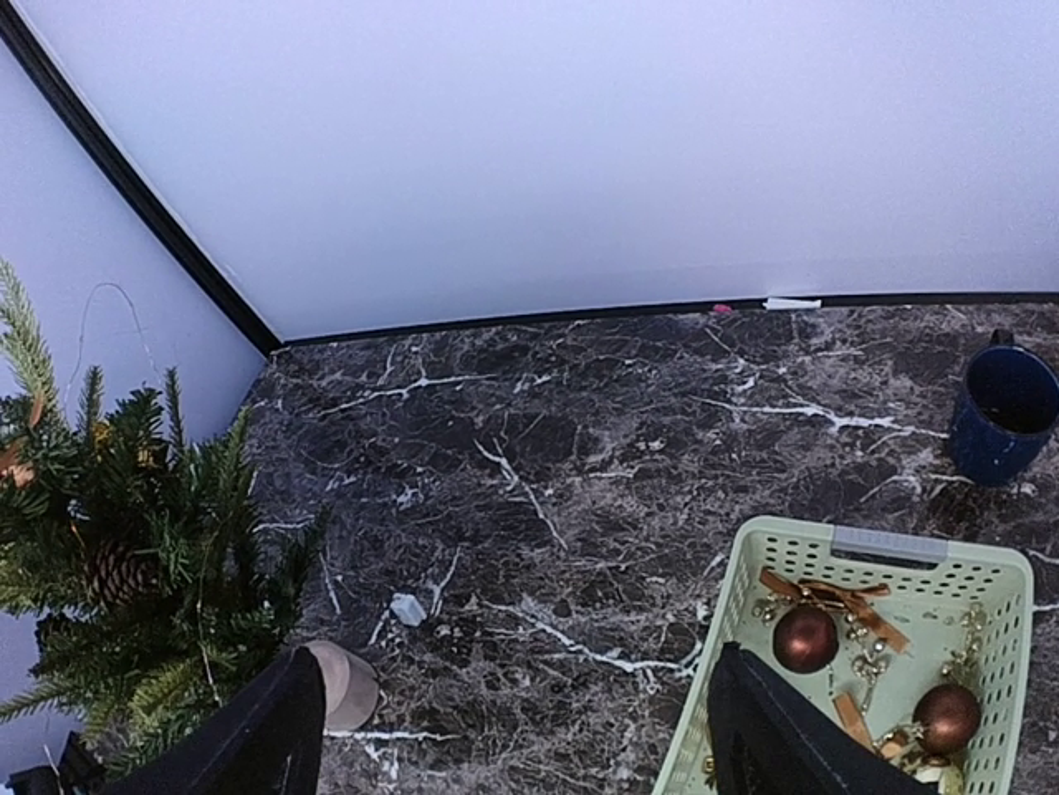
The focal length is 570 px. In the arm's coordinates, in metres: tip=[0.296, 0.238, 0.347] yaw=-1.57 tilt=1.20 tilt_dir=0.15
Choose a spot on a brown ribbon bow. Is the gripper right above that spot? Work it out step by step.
Brown ribbon bow: at (844, 600)
Spot straight below the gripper: (673, 763)
Gap right in the picture ≈ 0.135 m
Gap up in the picture ≈ 0.099 m
Picture right, in the arm's axes = (cos(yaw), sin(yaw)) = (cos(-1.57), sin(-1.57)) = (0.001, -1.000)
Picture up, in the arm's axes = (-sin(yaw), cos(yaw)) = (1.000, 0.001)
Move = gap right × picture right + gap up × picture up = 0.135 × (0.001, -1.000) + 0.099 × (1.000, 0.001) = (0.099, -0.135) m
Goal = tip + move = (0.296, 0.238) + (0.099, -0.135) = (0.395, 0.103) m
Distance to move = √(0.099² + (-0.135)²) = 0.167 m
Lined up (within 0.02 m)? 0.167 ≥ 0.02, so no
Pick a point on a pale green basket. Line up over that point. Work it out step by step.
Pale green basket: at (929, 600)
Spot straight below the gripper: (673, 763)
Gap right in the picture ≈ 0.200 m
Gap up in the picture ≈ 0.079 m
Picture right, in the arm's axes = (cos(yaw), sin(yaw)) = (cos(-1.57), sin(-1.57)) = (0.001, -1.000)
Picture up, in the arm's axes = (-sin(yaw), cos(yaw)) = (1.000, 0.001)
Move = gap right × picture right + gap up × picture up = 0.200 × (0.001, -1.000) + 0.079 × (1.000, 0.001) = (0.079, -0.200) m
Goal = tip + move = (0.296, 0.238) + (0.079, -0.200) = (0.375, 0.038) m
Distance to move = √(0.079² + (-0.200)²) = 0.215 m
Lined up to begin with (within 0.02 m)? 0.215 ≥ 0.02, so no
